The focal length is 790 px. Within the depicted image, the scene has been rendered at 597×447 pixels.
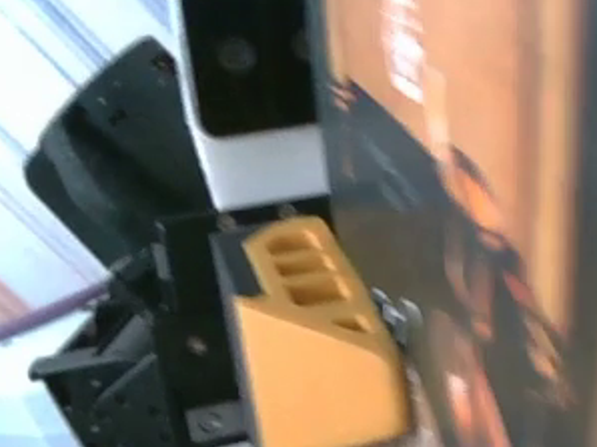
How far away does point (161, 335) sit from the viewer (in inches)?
8.15

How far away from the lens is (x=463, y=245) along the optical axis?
0.281 feet

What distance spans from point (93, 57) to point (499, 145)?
698 millimetres

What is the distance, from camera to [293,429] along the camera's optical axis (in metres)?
0.149

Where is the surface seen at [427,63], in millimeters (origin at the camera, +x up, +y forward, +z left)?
(17, 87, -14)

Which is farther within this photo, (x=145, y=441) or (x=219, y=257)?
(x=145, y=441)

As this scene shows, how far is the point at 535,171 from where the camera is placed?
6.1cm

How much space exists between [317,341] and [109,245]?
6.80 inches

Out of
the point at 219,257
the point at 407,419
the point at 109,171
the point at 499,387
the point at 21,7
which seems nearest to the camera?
the point at 499,387

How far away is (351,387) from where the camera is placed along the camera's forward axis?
0.139 meters

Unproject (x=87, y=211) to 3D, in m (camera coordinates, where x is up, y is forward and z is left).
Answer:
(0.004, 0.292, 0.074)

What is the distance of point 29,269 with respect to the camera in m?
0.745

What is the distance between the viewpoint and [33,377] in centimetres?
33.2

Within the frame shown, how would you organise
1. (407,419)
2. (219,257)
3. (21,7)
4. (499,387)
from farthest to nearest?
(21,7)
(219,257)
(407,419)
(499,387)

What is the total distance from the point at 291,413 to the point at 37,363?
0.217 m

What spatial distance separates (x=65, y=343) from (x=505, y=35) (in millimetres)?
313

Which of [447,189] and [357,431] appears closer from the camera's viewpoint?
[447,189]

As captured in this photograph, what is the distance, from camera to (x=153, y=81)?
27.6 cm

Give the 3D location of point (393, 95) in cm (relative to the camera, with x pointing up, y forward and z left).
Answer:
(1.7, 10.4, -1.3)

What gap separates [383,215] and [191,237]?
0.087 metres

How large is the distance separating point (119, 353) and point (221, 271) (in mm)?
160

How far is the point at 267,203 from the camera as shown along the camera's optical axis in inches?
8.23

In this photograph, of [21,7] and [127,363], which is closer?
[127,363]
